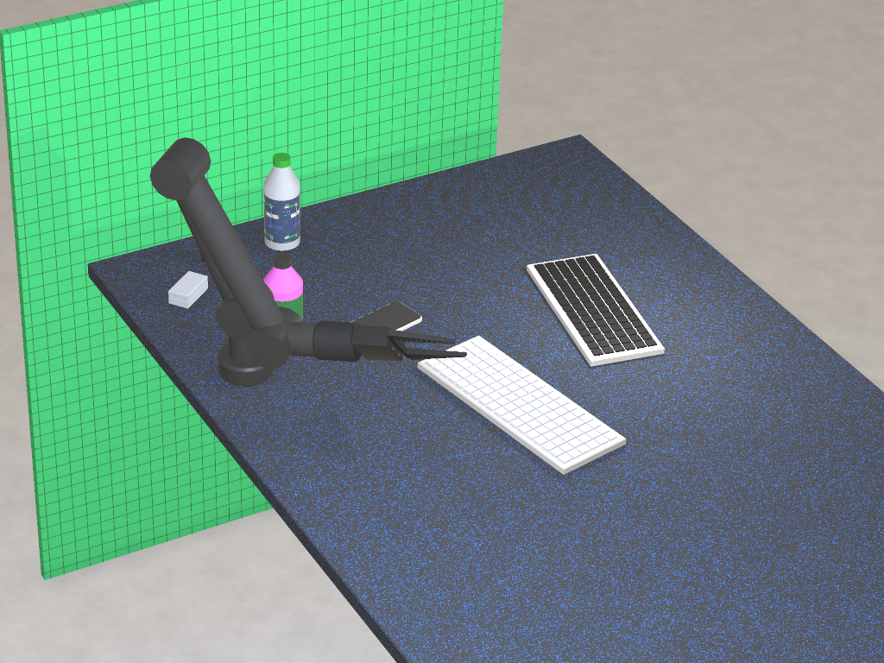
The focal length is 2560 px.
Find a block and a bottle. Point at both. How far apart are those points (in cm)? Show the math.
Block: at (188, 289), depth ≈ 429.1 cm
Bottle: at (281, 205), depth ≈ 439.6 cm
Gap across the image ≈ 20.9 cm
Depth gap = 439.6 − 429.1 = 10.5 cm
Straight-line distance = √(gap across the image² + depth gap²) = √(20.9² + 10.5²) = 23.4 cm
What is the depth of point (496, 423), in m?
4.036
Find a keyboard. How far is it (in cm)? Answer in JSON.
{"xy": [595, 310], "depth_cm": 429.0}
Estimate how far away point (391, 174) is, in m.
5.055
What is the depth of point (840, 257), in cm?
623.1
